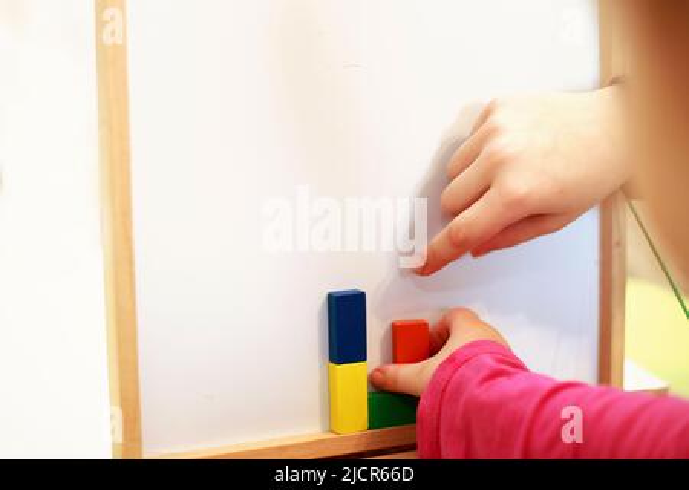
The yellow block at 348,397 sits 71.9 centimetres from the camera.
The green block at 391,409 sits 73.6 centimetres from the camera.
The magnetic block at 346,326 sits 71.0 centimetres from the camera.
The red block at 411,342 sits 73.5 centimetres from the camera.
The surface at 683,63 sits 58.4 centimetres from the camera.
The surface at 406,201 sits 73.5 centimetres from the camera.
